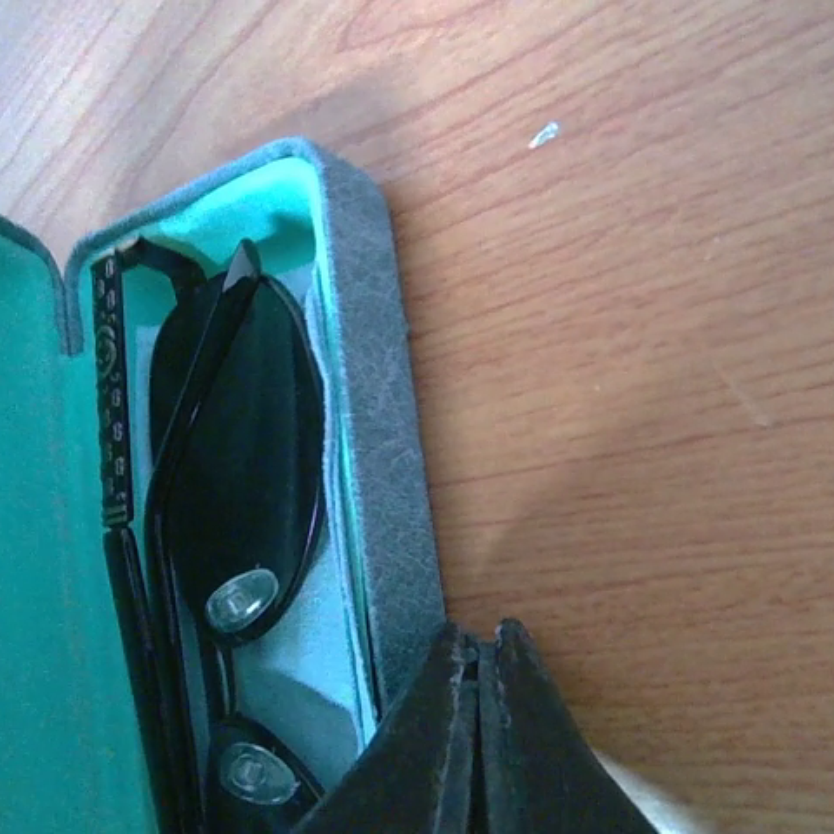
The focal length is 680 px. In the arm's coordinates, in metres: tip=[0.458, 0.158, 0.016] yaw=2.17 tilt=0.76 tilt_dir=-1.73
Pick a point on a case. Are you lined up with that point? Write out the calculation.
Case: at (25, 730)
Spot straight below the gripper: (477, 645)
Offset right in the image ≈ -0.052 m
Offset up in the image ≈ -0.012 m
Image right, in the arm's axes = (cos(yaw), sin(yaw)) = (cos(2.17), sin(2.17)) = (-0.564, 0.826)
Image up, in the arm's axes = (-sin(yaw), cos(yaw)) = (-0.826, -0.564)
Move = offset right × image right + offset up × image up = -0.052 × (-0.564, 0.826) + (-0.012) × (-0.826, -0.564) = (0.039, -0.036) m
Goal = tip + move = (0.458, 0.158) + (0.039, -0.036) = (0.497, 0.122) m
Distance to move = √(0.039² + (-0.036)²) = 0.053 m
Lined up (within 0.02 m)? 0.053 ≥ 0.02, so no
